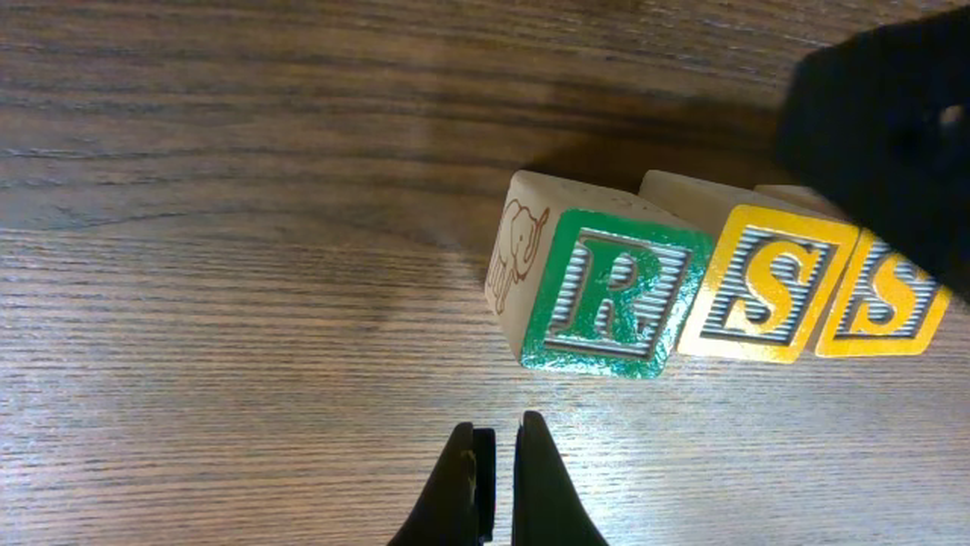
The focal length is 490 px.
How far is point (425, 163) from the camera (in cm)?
10.1
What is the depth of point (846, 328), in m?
0.101
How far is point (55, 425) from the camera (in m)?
0.106
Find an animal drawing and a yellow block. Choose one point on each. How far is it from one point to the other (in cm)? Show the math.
Animal drawing: at (520, 229), depth: about 9.5 cm
Yellow block: at (782, 251), depth: about 9.0 cm
Offset across the image: about 4.8 cm
Depth offset = 9.5 - 9.0 = 0.5 cm
Distance = sqrt(offset across the image^2 + depth offset^2) = sqrt(4.8^2 + 0.5^2) = 4.8 cm
